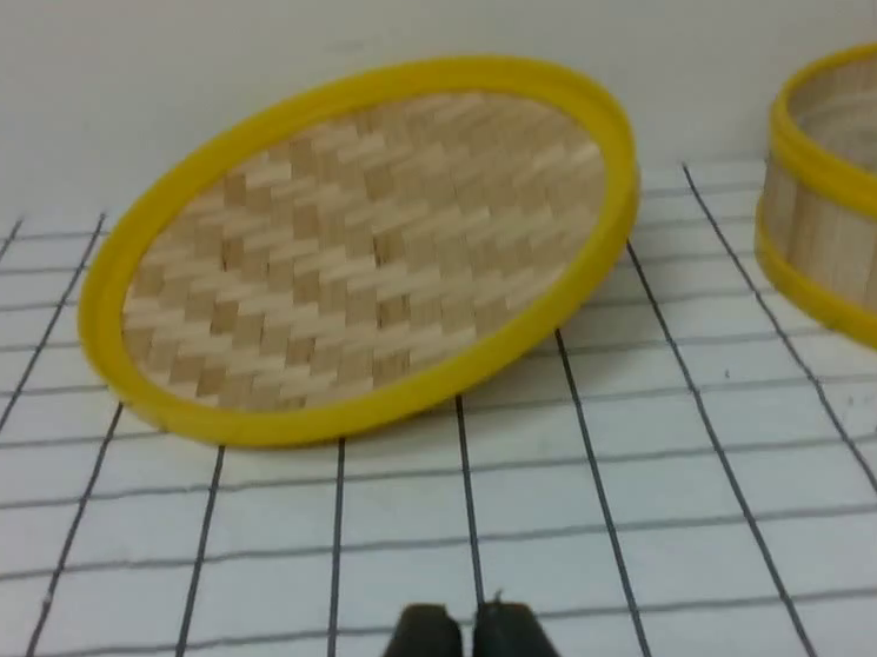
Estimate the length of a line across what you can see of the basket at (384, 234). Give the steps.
Real size ≈ 24.9 cm
Edge pixels: (93, 365), (631, 138)
Apparent size = sqrt((631 - 93)^2 + (365 - 138)^2) = 584 px
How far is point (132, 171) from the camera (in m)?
0.61
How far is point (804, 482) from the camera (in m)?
0.38
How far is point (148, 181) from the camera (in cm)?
61.2
